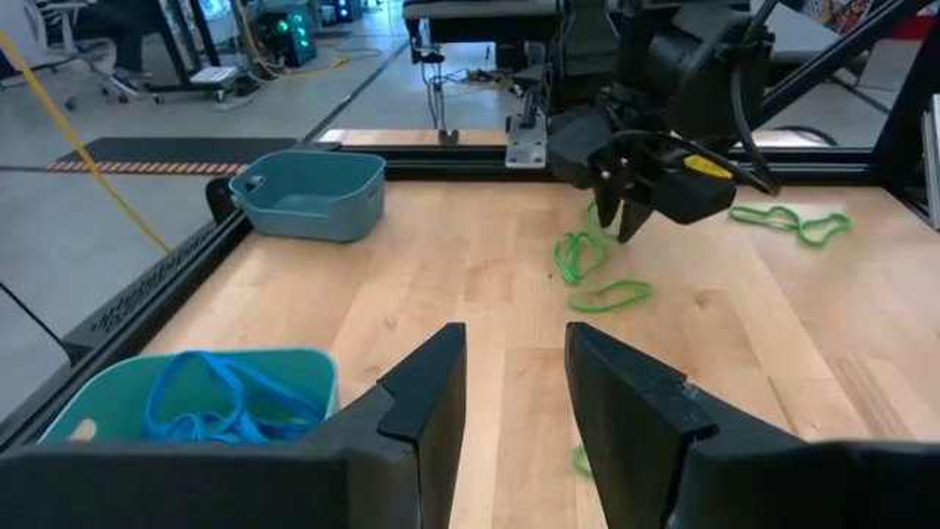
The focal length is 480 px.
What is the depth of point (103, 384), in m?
0.287
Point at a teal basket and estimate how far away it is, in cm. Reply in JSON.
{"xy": [312, 193], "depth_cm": 57.9}
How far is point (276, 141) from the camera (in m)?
3.047
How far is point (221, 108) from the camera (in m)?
3.698
